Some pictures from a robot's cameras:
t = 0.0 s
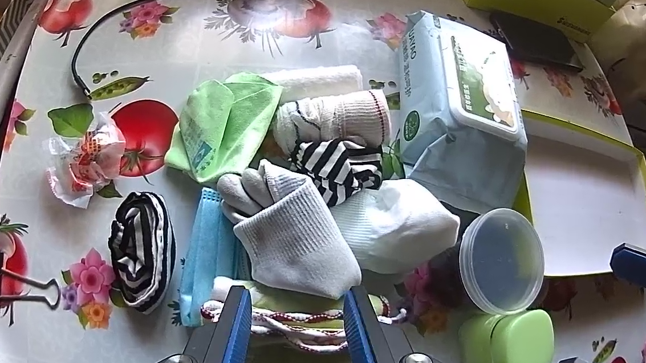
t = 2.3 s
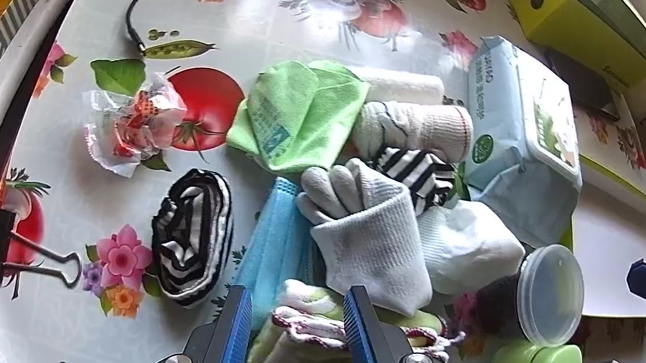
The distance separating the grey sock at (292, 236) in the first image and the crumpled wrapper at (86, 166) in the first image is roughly 16 centimetres.
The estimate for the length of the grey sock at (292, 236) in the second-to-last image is 8 centimetres.
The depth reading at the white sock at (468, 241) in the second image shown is 19 centimetres.
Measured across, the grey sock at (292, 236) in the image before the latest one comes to 5 centimetres.
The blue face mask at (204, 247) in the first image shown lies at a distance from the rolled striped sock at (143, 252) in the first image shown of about 4 centimetres.
